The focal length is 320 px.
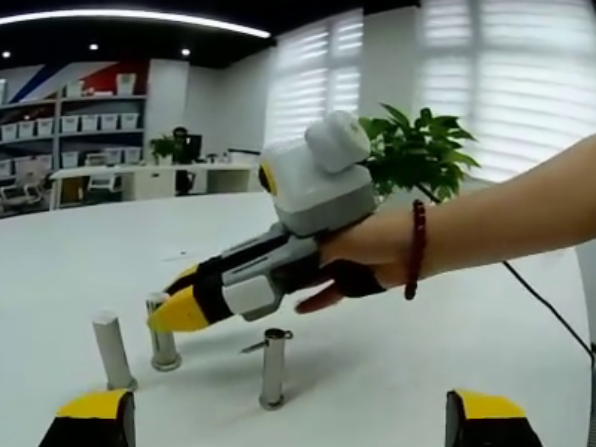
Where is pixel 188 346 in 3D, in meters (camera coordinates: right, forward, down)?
(-0.101, 0.261, 0.111)

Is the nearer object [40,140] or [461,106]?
[461,106]

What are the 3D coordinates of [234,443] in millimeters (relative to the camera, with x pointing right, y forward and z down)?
(-40, 161, 139)

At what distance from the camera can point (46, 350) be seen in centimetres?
20.6

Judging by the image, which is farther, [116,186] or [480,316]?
[116,186]

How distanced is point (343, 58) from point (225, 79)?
2989 millimetres

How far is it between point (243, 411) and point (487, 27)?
3028 millimetres

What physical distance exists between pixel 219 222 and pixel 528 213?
660 millimetres

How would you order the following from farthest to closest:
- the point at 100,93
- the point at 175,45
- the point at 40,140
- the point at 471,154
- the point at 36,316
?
the point at 175,45
the point at 100,93
the point at 40,140
the point at 471,154
the point at 36,316

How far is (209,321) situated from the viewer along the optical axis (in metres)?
0.202

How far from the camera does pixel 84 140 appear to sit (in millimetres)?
4022

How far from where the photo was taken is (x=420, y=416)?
19.3 cm

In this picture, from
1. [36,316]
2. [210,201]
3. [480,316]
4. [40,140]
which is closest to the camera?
[36,316]

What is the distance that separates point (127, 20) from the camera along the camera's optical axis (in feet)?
11.576

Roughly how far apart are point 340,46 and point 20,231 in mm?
3635

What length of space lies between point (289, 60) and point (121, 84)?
2.770 metres

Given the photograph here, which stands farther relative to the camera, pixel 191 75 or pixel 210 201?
pixel 191 75

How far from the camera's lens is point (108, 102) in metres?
4.165

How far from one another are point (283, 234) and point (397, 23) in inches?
130.67

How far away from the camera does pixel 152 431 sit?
0.158 metres

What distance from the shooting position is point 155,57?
4.558 meters

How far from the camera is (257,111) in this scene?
4.636 m

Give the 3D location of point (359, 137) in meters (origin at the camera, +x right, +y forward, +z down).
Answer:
(0.040, 0.197, -0.056)
